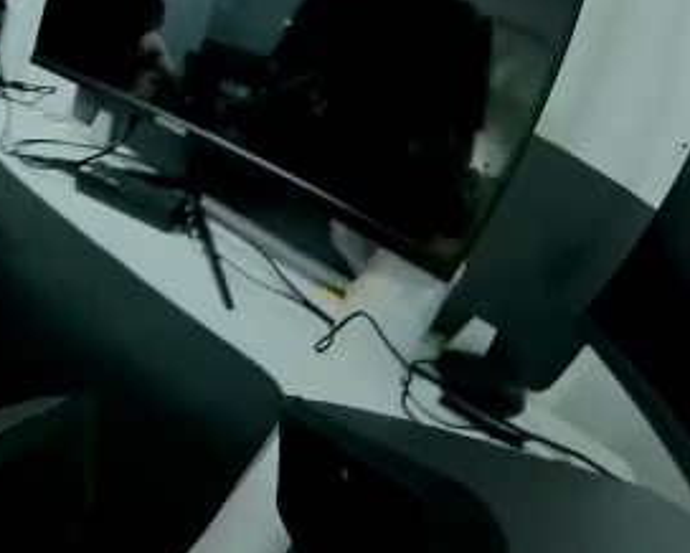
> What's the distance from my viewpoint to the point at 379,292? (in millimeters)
373 millimetres
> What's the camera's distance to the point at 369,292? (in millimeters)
380 millimetres
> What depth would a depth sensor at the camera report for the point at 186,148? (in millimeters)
463 millimetres
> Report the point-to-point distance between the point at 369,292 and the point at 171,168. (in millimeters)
321 millimetres
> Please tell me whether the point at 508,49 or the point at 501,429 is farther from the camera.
The point at 501,429
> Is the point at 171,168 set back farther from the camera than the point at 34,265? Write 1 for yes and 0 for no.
1
